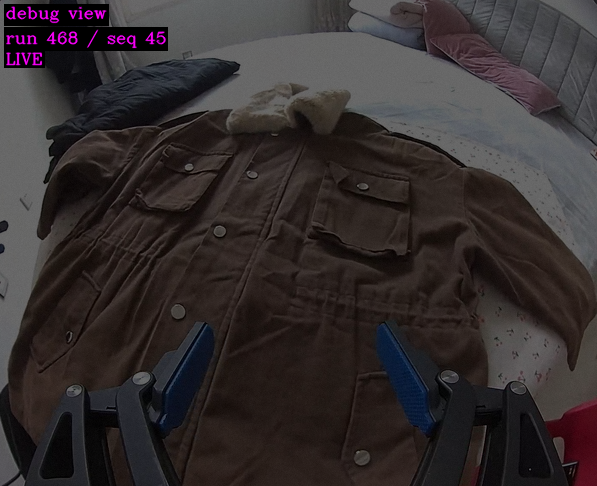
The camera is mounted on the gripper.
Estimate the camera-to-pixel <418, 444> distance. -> ~16.6 cm.
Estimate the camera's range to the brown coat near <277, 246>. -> ~28.9 cm.
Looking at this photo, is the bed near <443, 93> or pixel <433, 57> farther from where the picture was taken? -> Pixel <433, 57>.
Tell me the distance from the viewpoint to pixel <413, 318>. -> ~23.3 cm.
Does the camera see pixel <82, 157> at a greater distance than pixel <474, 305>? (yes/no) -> Yes.
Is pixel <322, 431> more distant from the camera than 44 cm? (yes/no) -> No.
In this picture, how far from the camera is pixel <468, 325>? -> ~21.6 cm.
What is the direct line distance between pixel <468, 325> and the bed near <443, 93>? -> ~76.9 cm.
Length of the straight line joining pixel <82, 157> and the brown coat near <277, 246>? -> ~38.4 cm.
